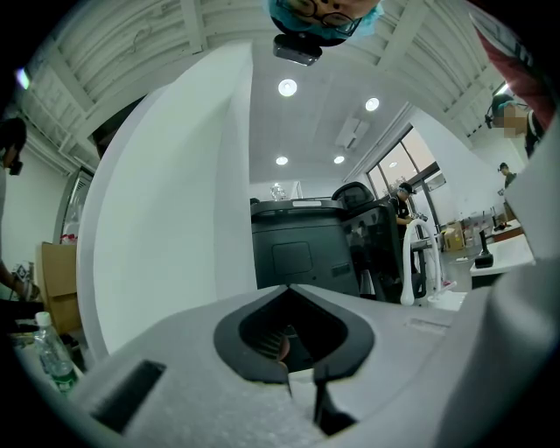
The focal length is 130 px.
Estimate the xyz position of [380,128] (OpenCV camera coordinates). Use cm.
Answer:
(391.0, -376.3, 388.4)

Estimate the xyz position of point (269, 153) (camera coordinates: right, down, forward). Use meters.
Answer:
(-0.508, -2.847, 5.097)

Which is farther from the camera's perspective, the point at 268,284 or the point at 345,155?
the point at 345,155

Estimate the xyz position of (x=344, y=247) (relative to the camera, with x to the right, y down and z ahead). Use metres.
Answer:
(0.307, 0.124, 0.613)

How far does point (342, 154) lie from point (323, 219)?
6.288 m

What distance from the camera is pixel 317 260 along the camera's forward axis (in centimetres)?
54.4

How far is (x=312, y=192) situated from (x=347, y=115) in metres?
3.566

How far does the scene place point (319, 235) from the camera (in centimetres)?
58.5

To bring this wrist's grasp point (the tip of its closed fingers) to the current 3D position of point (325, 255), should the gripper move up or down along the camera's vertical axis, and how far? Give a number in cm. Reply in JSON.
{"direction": "down", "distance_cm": 9.7}

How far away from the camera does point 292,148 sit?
16.447 feet

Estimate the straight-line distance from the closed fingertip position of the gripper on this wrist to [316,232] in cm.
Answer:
49.7

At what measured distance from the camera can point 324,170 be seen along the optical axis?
6.296m

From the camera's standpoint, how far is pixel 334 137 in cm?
464.6

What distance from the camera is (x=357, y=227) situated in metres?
0.778

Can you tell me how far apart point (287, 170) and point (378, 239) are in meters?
5.971

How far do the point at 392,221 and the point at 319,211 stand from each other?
0.446 metres

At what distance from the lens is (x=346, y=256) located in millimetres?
596

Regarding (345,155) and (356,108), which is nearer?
(356,108)

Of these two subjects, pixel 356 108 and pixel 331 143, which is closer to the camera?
pixel 356 108

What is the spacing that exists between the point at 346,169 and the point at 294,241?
722.6 cm

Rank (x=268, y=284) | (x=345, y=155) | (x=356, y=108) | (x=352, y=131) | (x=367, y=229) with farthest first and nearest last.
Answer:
1. (x=345, y=155)
2. (x=352, y=131)
3. (x=356, y=108)
4. (x=367, y=229)
5. (x=268, y=284)

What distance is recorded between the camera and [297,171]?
6.173m

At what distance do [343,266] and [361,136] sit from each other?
6321 millimetres

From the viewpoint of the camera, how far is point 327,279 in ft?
1.716

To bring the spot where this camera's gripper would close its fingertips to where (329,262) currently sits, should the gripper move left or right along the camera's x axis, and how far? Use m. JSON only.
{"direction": "right", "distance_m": 0.201}

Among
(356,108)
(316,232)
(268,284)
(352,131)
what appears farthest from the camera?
(352,131)

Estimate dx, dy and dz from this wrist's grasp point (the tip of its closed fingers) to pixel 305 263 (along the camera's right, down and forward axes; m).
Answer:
(0.090, 0.120, 0.419)
